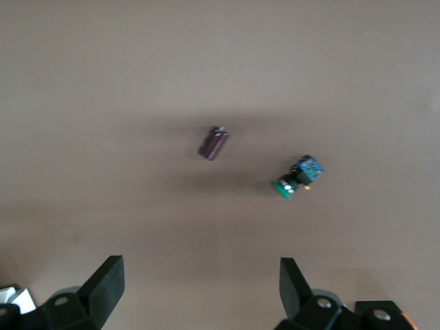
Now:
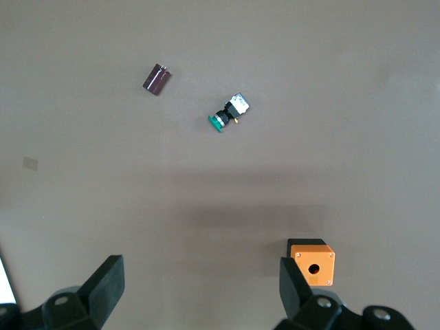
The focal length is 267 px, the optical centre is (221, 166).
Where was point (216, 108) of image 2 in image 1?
[282, 171]
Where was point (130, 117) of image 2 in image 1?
[182, 183]
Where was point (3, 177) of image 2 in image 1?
[43, 250]
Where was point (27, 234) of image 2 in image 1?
hidden
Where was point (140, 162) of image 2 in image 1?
[194, 231]
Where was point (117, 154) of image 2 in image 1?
[167, 223]
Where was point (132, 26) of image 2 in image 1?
[181, 80]
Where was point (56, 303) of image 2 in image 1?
on the gripper
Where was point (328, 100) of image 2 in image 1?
[410, 156]
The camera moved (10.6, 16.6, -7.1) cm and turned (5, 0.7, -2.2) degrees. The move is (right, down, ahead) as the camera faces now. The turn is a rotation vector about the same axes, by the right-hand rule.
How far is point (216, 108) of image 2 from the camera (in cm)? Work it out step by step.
Same point in image 1: (282, 171)
Lens distortion: small
Corrected for the turn = (282, 171) rotated by (-5, -0.7, 2.2) degrees = (278, 197)
Disparity in y = 197 - 108 = 89 px
Pixels from centre = 197 - 166 = 31 px
Depth = (focal length * move down - pixels from centre * move ahead) / disparity = (267 * 16.6 - 31 * (-7.1)) / 89 = (4432.2 - (-220.1)) / 89 = 4652.3 / 89 = 52.3 cm
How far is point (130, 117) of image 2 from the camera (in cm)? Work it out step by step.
Same point in image 1: (182, 183)
Lens distortion: small
Corrected for the turn = (182, 183) rotated by (-5, -0.7, 2.2) degrees = (177, 205)
Disparity in y = 205 - 117 = 88 px
Pixels from centre = 205 - 166 = 39 px
Depth = (focal length * move down - pixels from centre * move ahead) / disparity = (267 * 16.6 - 39 * (-7.1)) / 88 = (4432.2 - (-276.9)) / 88 = 4709.1 / 88 = 53.5 cm
